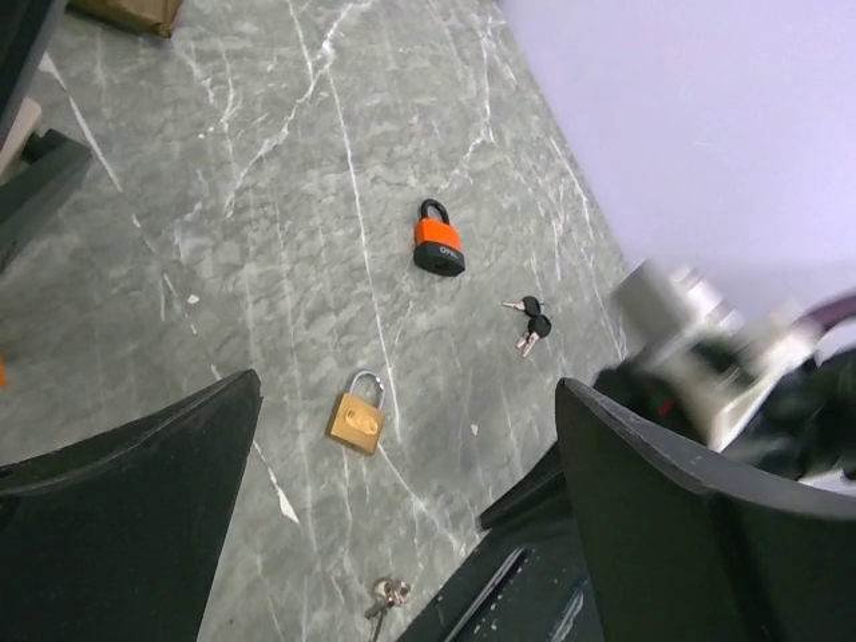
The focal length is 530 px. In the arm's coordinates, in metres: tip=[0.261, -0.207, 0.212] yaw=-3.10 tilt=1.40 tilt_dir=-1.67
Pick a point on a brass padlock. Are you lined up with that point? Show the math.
Brass padlock: pixel (357, 421)
Spot straight below the gripper: (187, 479)
Gap right in the image ~ 0.099 m
Gap up in the image ~ 0.049 m
Image right, in the arm's axes = (cos(yaw), sin(yaw)) = (cos(-3.10), sin(-3.10)) = (-0.999, -0.042)
Image up, in the arm's axes = (-sin(yaw), cos(yaw)) = (0.042, -0.999)
Move = gap right * image right + gap up * image up = 0.099 * (-0.999, -0.042) + 0.049 * (0.042, -0.999) = (-0.097, -0.053) m
Goal = tip + move = (0.261, -0.207) + (-0.097, -0.053) = (0.164, -0.260) m
Distance to move = sqrt((-0.097)**2 + (-0.053)**2) = 0.111 m
Lined up (within 0.02 m)? 0.111 >= 0.02, so no
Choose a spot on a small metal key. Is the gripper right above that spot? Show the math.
Small metal key: pixel (391, 591)
Spot straight below the gripper: (187, 479)
Gap right in the image ~ 0.144 m
Gap up in the image ~ -0.055 m
Image right, in the arm's axes = (cos(yaw), sin(yaw)) = (cos(-3.10), sin(-3.10)) = (-0.999, -0.042)
Image up, in the arm's axes = (-sin(yaw), cos(yaw)) = (0.042, -0.999)
Move = gap right * image right + gap up * image up = 0.144 * (-0.999, -0.042) + (-0.055) * (0.042, -0.999) = (-0.146, 0.049) m
Goal = tip + move = (0.261, -0.207) + (-0.146, 0.049) = (0.115, -0.158) m
Distance to move = sqrt((-0.146)**2 + 0.049**2) = 0.154 m
Lined up (within 0.02 m)? 0.154 >= 0.02, so no
